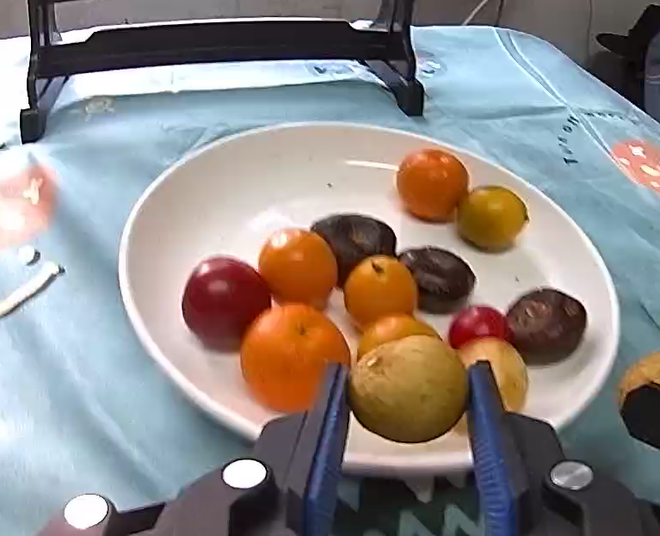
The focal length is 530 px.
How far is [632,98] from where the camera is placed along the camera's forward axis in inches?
41.65

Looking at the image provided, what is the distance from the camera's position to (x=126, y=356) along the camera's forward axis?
23.5 cm

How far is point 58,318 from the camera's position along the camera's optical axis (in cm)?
24.6

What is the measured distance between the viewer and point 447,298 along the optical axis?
25.4cm

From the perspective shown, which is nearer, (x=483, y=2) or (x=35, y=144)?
(x=35, y=144)

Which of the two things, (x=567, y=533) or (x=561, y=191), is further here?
(x=561, y=191)

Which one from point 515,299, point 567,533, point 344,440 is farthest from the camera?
point 515,299

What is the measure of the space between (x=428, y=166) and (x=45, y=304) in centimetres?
23.6

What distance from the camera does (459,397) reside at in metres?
0.115

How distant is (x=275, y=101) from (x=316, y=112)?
0.039 metres

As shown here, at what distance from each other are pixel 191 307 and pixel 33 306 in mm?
105

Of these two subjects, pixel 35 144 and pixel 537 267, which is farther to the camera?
pixel 35 144

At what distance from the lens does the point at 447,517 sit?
190 mm

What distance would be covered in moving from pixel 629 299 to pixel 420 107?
10.58 inches

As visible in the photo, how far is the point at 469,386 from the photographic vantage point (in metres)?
0.116

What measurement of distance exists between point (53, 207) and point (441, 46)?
501 mm

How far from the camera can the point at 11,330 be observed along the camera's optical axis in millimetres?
236

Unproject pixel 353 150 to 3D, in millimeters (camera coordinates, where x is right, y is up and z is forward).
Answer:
(15, 81, 358)

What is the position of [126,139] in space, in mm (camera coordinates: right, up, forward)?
(-155, 93, 367)

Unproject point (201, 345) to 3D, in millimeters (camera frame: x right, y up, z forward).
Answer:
(-58, -35, 232)

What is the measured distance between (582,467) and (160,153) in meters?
0.347

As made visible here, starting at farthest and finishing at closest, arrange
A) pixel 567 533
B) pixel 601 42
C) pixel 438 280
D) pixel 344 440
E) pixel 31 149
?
pixel 601 42, pixel 31 149, pixel 438 280, pixel 344 440, pixel 567 533

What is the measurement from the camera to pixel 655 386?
5.03 inches
